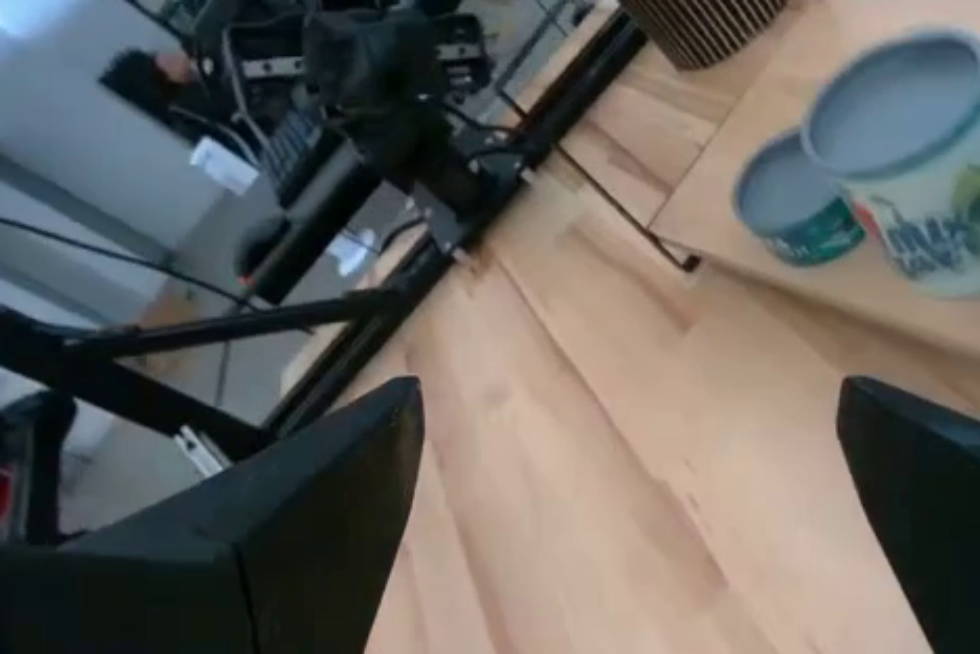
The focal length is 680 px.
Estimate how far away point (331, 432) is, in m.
0.083
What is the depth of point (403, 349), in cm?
69.6
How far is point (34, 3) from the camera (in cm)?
372.8
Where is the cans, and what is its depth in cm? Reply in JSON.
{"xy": [918, 177], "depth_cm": 22.4}
